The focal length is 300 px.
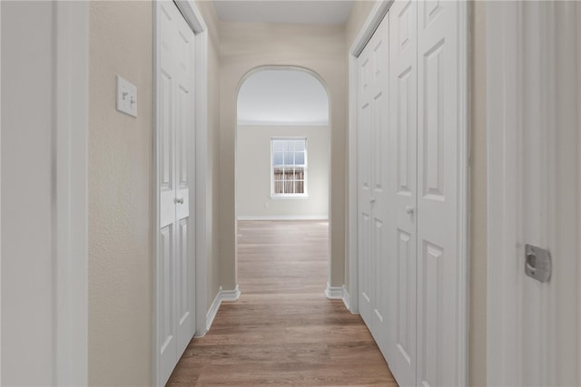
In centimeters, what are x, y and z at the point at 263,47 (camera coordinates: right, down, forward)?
(-24, -129, 264)

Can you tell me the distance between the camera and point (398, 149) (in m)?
1.56

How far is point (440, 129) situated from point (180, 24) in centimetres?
153

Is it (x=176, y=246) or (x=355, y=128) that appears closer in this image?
(x=176, y=246)

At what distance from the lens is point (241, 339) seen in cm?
200

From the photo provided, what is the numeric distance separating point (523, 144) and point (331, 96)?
232cm

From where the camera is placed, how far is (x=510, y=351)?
0.52 m

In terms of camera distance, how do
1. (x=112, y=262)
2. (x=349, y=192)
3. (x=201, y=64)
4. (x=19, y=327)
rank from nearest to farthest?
(x=19, y=327) → (x=112, y=262) → (x=201, y=64) → (x=349, y=192)

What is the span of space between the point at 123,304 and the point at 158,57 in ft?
3.39

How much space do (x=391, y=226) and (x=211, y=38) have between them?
1.90 m

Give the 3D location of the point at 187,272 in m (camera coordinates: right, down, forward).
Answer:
(-0.65, 0.50, 1.88)

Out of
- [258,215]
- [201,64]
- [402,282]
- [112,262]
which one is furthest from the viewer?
[258,215]

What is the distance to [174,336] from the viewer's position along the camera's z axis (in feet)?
5.37

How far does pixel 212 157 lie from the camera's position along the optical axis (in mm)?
2373

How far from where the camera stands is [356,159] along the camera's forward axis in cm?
236

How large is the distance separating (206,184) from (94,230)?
1.19m

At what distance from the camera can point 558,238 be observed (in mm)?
447

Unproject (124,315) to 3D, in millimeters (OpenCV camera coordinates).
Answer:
(-604, 447, 1089)

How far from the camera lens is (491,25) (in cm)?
56

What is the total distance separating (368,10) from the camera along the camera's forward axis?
200 cm

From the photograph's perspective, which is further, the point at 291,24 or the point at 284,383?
the point at 291,24

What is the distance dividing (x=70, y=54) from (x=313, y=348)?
1888mm

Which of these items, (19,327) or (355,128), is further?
(355,128)
